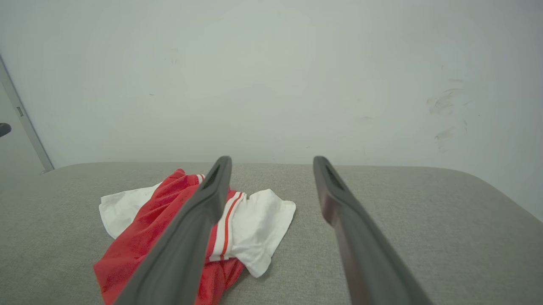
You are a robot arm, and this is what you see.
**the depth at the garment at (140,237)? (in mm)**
230 mm

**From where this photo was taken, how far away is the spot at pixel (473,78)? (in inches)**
19.4 in

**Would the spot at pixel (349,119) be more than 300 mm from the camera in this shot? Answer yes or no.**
Yes

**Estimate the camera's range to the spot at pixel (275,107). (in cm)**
60.5 cm

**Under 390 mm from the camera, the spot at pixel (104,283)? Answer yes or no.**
Yes

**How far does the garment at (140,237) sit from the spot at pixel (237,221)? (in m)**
0.113 m

